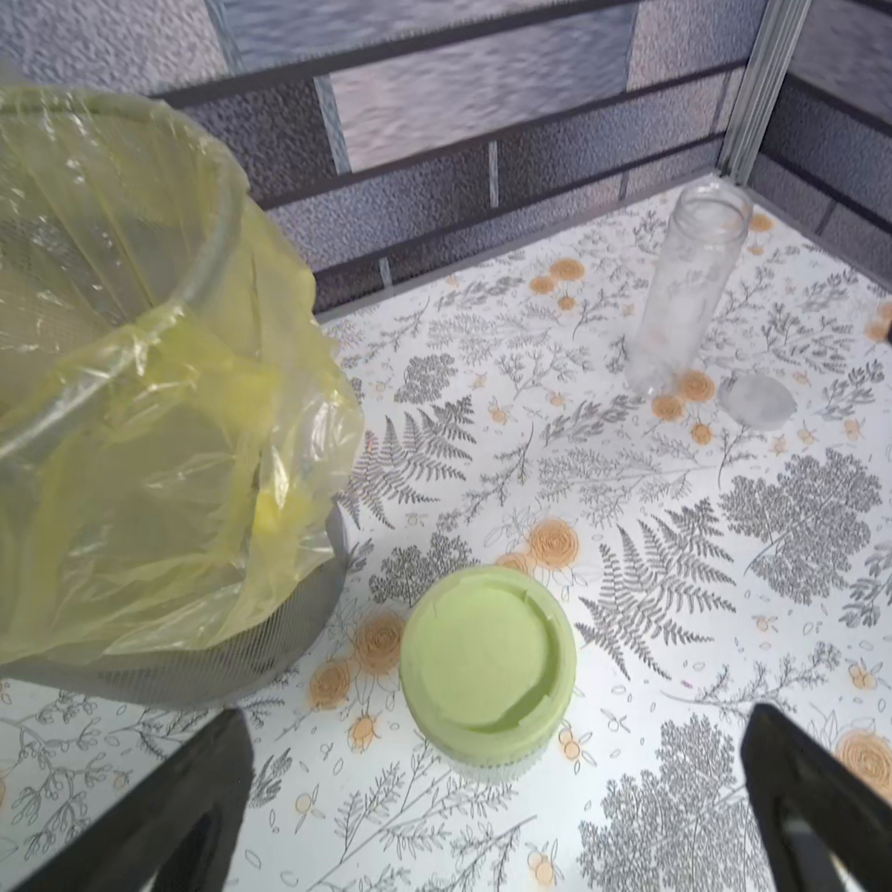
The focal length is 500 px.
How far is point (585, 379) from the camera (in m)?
0.50
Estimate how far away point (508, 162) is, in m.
0.59
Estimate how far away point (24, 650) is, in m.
0.15
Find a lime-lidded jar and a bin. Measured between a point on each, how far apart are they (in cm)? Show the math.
Lime-lidded jar: at (488, 670), depth: about 22.4 cm
Bin: at (247, 655), depth: about 30.6 cm
Difference across the image: about 15.1 cm
Depth difference = 30.6 - 22.4 = 8.2 cm
Distance = sqrt(difference across the image^2 + depth difference^2) = sqrt(15.1^2 + 8.2^2) = 17.2 cm
